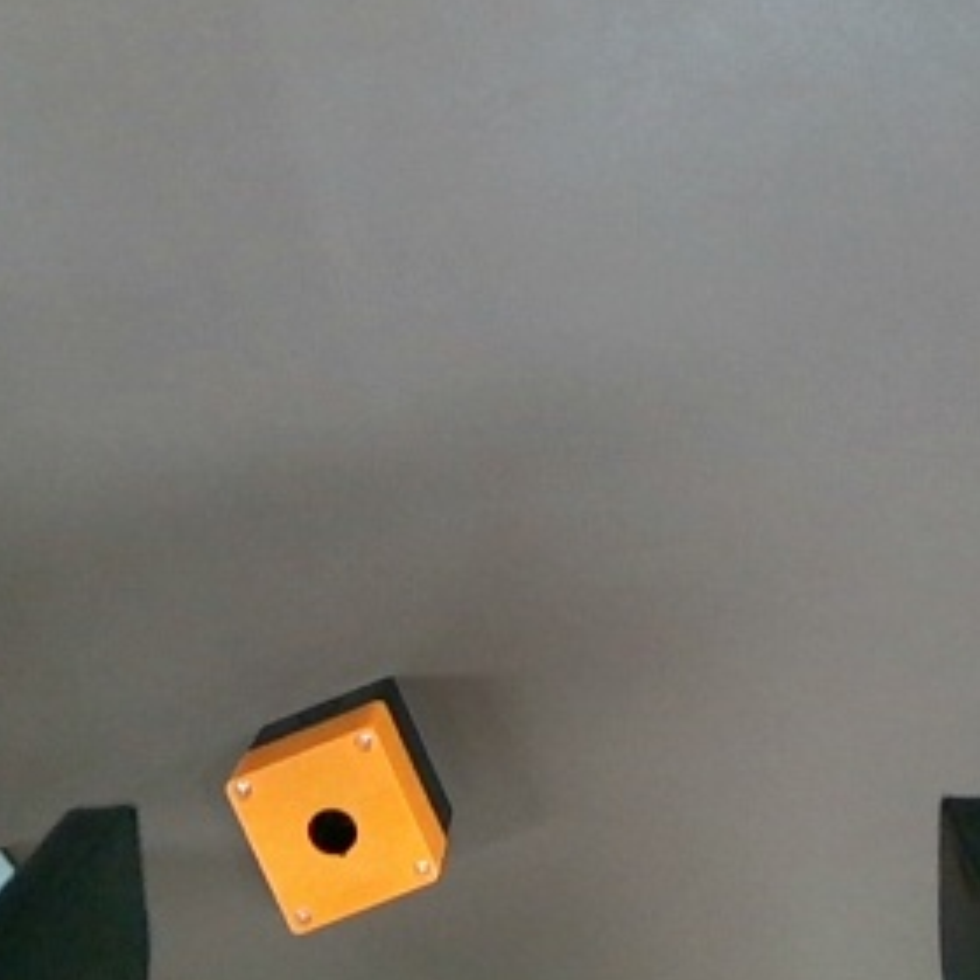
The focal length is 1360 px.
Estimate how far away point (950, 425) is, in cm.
64.2
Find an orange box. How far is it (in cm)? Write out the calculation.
Pixel: (337, 803)
Edges: (302, 716), (380, 899)
Apparent size = √((380 − 302)² + (899 − 716)²) = 199 px
Physical size ≈ 8.9 cm
Distance from the camera = focal length × physical size ÷ apparent size = 1360 × 8.9 ÷ 199 = 60.8 cm
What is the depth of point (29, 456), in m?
0.637
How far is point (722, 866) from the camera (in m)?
0.666
